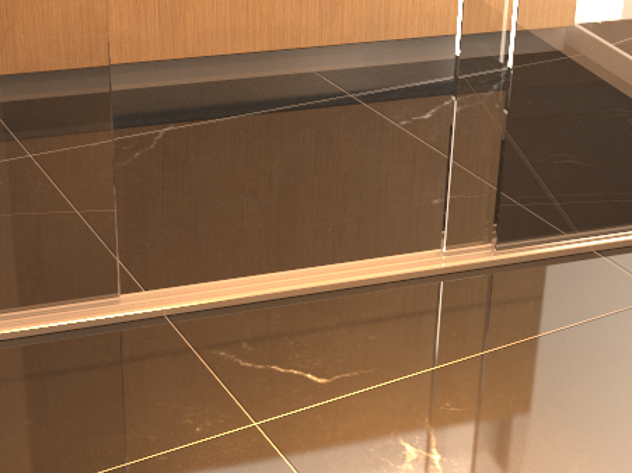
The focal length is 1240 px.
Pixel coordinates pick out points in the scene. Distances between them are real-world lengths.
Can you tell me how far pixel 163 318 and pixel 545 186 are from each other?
902 millimetres

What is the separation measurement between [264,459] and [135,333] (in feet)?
1.58

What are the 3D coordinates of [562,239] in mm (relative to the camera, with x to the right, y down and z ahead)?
(570, 7, 2883)

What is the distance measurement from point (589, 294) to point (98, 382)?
1.08 meters

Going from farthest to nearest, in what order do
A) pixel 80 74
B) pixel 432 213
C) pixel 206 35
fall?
pixel 206 35 → pixel 432 213 → pixel 80 74

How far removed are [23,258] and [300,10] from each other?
1.56 meters

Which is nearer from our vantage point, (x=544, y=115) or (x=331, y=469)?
(x=331, y=469)

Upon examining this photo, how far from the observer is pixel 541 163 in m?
2.76

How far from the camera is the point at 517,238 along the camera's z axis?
9.32 ft

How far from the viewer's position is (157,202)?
308 cm

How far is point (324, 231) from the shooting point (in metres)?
2.96

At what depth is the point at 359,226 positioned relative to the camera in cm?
300

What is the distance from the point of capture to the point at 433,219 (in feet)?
9.97

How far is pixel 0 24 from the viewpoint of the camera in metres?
2.26

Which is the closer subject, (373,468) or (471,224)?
(373,468)

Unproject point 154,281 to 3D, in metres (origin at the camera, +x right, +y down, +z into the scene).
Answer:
(-0.35, 0.10, 2.74)

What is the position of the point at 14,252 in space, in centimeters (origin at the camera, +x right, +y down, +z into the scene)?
(-60, 3, 248)

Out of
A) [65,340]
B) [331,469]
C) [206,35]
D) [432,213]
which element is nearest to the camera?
[331,469]

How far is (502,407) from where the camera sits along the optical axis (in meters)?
2.36

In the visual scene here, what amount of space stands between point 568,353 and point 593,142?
1.73 feet

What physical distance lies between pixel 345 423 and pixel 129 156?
129cm

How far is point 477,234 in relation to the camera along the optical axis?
2.83 metres

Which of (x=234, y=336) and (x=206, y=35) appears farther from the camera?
(x=206, y=35)
